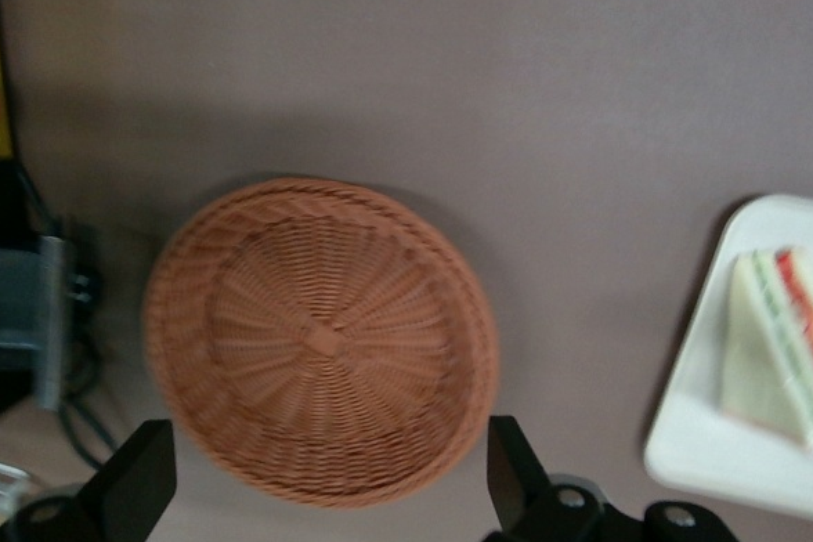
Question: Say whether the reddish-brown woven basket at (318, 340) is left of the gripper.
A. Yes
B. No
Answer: A. Yes

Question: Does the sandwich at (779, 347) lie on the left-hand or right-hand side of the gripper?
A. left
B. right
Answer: B. right

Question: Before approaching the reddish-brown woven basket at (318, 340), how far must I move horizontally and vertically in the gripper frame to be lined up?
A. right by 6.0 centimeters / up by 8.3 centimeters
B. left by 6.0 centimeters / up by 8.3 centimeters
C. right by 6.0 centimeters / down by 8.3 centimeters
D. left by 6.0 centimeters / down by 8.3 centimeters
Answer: D. left by 6.0 centimeters / down by 8.3 centimeters

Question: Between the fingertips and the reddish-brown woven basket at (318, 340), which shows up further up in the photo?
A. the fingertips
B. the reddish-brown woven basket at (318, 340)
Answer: B. the reddish-brown woven basket at (318, 340)

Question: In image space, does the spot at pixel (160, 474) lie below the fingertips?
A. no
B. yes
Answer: B. yes

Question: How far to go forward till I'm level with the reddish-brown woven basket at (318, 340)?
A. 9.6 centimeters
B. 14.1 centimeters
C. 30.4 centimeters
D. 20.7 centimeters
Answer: C. 30.4 centimeters

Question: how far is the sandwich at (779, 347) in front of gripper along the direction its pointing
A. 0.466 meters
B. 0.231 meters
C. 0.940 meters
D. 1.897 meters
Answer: B. 0.231 meters

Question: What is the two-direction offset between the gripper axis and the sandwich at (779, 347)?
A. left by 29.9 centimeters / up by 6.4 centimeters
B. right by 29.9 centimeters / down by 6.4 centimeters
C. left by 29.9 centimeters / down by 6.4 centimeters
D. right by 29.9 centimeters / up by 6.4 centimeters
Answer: B. right by 29.9 centimeters / down by 6.4 centimeters

